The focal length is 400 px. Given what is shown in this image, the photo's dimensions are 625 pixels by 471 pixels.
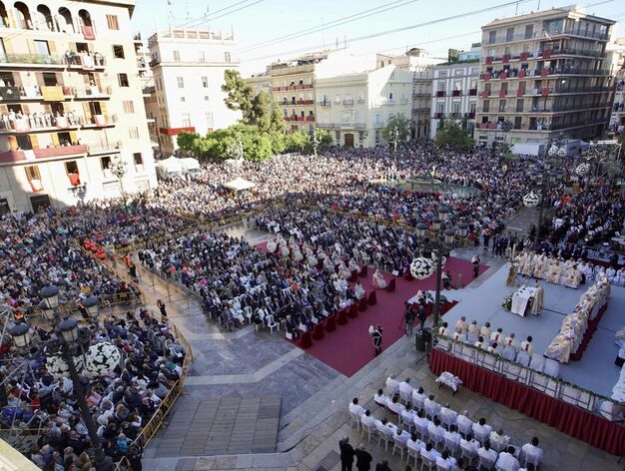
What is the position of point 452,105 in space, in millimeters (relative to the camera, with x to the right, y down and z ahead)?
(22296, -20710, 62906)

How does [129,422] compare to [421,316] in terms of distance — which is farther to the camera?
[421,316]

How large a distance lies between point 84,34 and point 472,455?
4090 centimetres

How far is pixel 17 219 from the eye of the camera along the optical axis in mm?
30969

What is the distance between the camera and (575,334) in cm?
1168

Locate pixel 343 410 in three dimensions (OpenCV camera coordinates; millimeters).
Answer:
(918, 5112, 11547)

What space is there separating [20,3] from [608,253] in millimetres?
43812

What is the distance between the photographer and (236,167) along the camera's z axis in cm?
4456

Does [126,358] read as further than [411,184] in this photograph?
No

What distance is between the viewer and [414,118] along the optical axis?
66312 millimetres

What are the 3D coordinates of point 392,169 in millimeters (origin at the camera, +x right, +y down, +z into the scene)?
(8288, -6847, 40812)

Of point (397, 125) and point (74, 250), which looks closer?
point (74, 250)

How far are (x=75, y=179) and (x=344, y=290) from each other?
29.1 m

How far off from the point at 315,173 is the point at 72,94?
2255 centimetres

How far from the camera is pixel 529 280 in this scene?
16641 mm

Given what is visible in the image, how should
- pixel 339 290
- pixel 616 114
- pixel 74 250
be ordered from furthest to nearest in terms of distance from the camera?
pixel 616 114 → pixel 74 250 → pixel 339 290

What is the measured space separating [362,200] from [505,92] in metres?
34.4

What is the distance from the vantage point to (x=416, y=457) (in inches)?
376

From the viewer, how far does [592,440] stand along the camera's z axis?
9.92 m

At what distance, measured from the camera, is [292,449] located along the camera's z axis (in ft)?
33.8

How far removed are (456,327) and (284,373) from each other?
5.97 meters

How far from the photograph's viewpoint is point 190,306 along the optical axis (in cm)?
1852

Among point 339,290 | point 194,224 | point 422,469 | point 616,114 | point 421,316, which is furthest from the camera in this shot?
point 616,114
